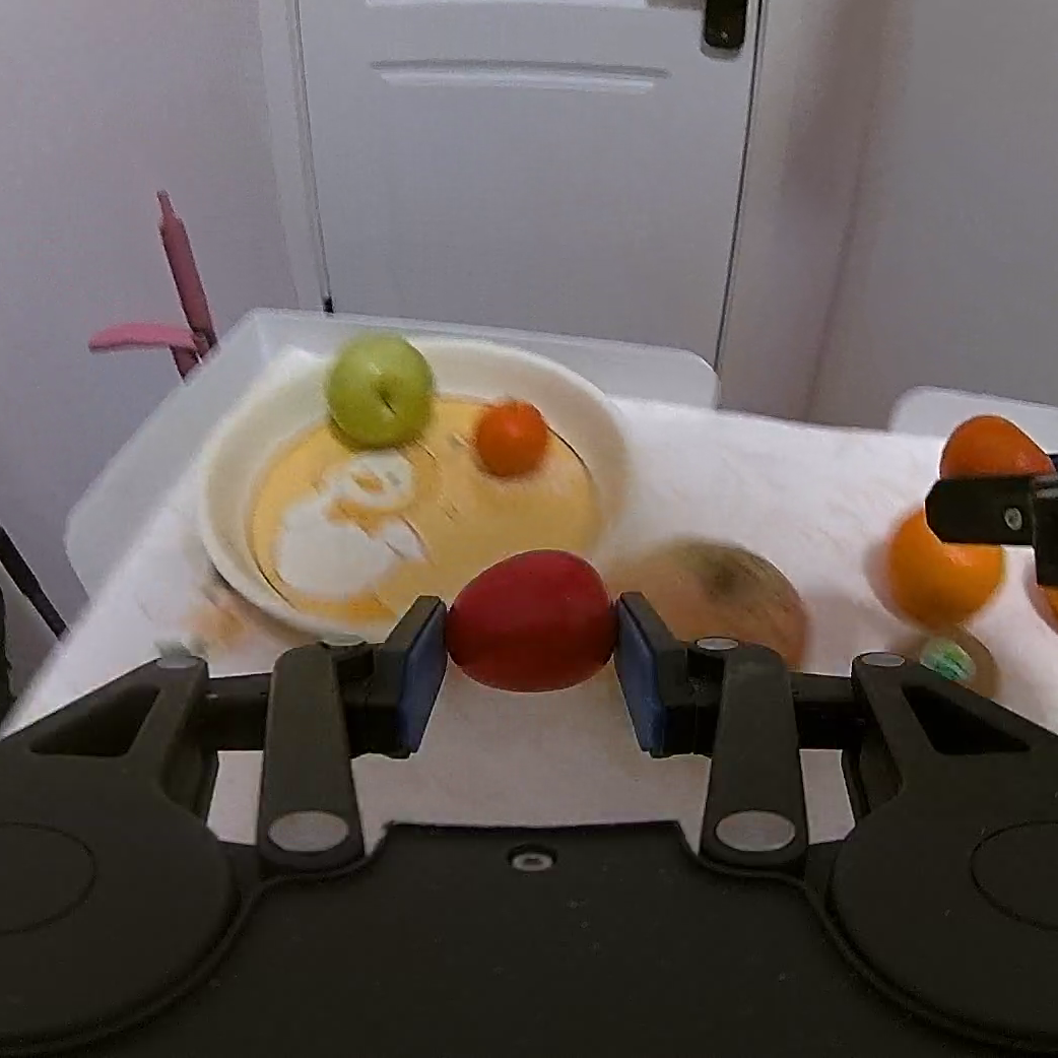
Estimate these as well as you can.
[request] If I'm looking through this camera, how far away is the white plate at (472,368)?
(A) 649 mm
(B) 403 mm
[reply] B
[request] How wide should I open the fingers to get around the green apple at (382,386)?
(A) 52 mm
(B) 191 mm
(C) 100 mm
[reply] A
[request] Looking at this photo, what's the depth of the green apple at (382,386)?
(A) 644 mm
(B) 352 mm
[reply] B
